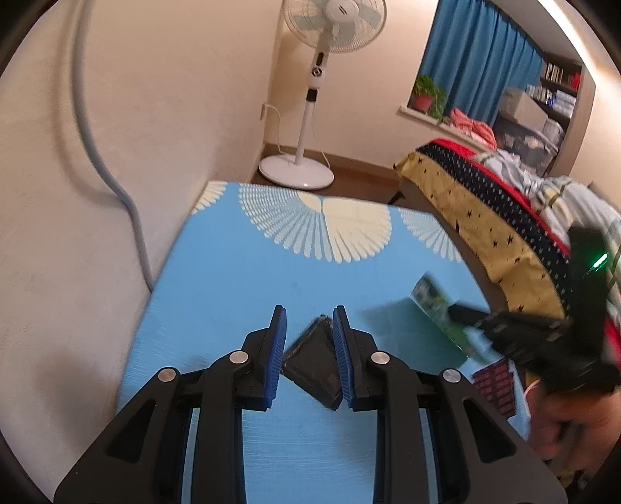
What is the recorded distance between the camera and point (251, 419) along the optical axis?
0.156 meters

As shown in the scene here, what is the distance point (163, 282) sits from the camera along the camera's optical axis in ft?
0.724

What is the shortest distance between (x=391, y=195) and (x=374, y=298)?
114.2 centimetres

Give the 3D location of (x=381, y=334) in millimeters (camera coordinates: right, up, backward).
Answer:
(78, -89, -247)

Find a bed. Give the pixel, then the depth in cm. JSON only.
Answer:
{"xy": [484, 216], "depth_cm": 55.4}

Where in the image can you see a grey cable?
(128, 202)

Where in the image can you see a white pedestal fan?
(333, 23)

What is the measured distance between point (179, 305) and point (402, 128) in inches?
58.76

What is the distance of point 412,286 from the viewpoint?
0.311 metres

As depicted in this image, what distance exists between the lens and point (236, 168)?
2.096 ft

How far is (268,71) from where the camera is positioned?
2.570 ft

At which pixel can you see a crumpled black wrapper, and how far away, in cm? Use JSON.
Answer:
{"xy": [312, 356], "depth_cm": 20.9}

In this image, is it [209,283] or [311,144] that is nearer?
[209,283]

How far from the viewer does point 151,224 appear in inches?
7.96

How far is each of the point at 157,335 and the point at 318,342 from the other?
0.508 feet

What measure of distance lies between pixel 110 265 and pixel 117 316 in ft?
0.148

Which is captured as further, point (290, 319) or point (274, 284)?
point (274, 284)

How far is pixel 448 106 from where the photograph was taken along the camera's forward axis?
1.587 m

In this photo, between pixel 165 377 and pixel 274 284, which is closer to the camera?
pixel 165 377

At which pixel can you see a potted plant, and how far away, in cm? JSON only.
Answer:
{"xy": [427, 92], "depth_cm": 120.6}

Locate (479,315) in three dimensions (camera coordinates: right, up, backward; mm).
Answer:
(144, -53, -162)

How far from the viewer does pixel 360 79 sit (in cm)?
102.8

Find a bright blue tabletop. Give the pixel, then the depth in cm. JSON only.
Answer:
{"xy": [232, 271], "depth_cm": 26.2}
